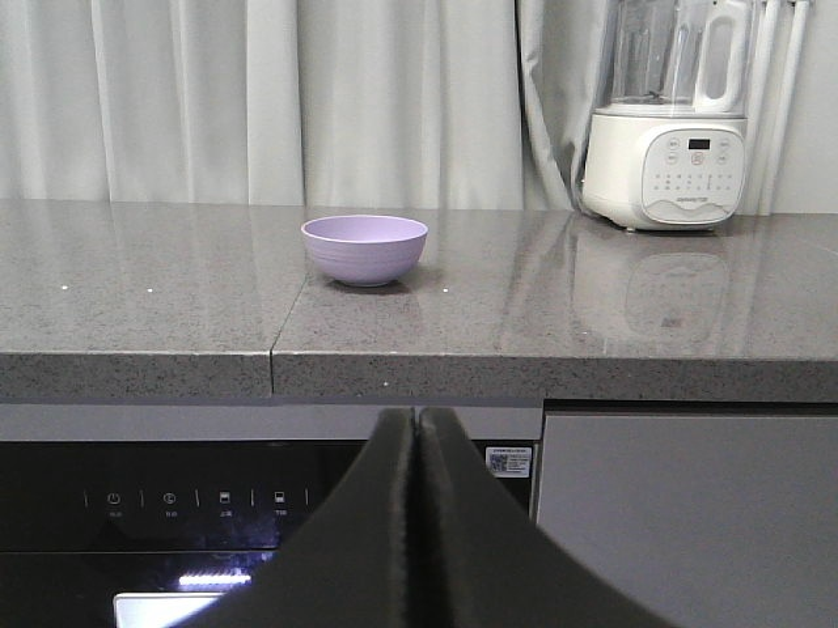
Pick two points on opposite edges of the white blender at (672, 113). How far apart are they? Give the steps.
Physical size ≈ 21.2 cm
Endpoints: (595, 109), (744, 118)
Size in the image = √((744 - 595)² + (118 - 109)²) = 149 px
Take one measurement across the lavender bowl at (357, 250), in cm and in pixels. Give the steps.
Physical size ≈ 11.8 cm
Endpoints: (307, 250), (422, 250)
Size in the image = 422 - 307 = 115 px
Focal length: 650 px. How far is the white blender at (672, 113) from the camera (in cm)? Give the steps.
Distance = focal length · physical size / size in the image = 650 · 21.2 / 149 = 92.5 cm
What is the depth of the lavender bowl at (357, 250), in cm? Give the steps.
Distance = focal length · physical size / size in the image = 650 · 11.8 / 115 = 66.7 cm
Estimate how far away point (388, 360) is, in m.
0.53
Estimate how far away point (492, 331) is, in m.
0.58
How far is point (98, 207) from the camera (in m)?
1.06
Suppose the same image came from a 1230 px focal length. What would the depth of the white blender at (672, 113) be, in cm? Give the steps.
Distance = focal length · physical size / size in the image = 1230 · 21.2 / 149 = 175.0 cm
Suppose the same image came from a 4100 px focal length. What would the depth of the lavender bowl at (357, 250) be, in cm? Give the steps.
Distance = focal length · physical size / size in the image = 4100 · 11.8 / 115 = 420.7 cm
